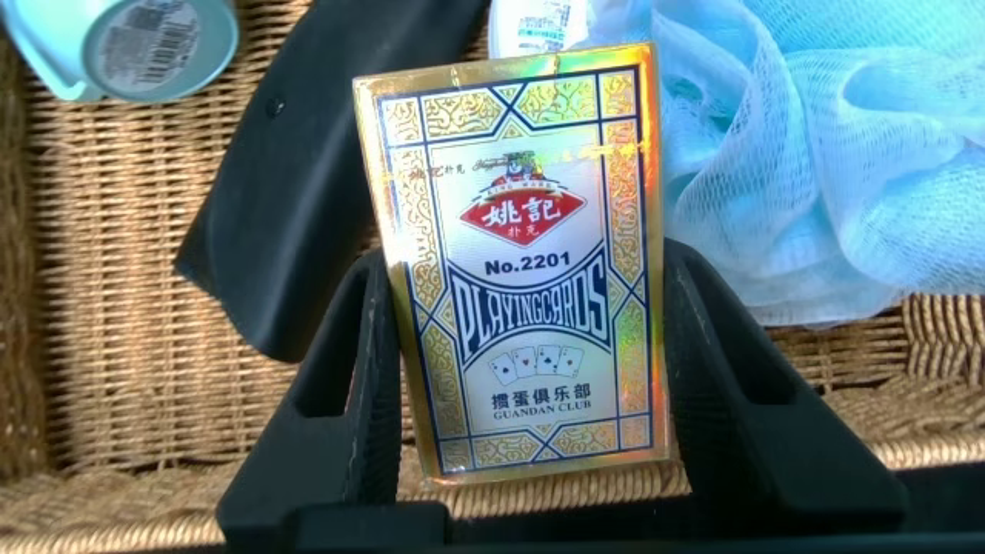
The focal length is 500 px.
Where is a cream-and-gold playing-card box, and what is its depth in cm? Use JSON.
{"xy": [516, 262], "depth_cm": 10.0}
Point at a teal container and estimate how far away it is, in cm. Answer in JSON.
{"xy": [146, 46], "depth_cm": 18.1}
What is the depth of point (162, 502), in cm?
17.6
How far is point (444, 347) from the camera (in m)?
0.10
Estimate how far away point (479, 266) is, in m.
0.10
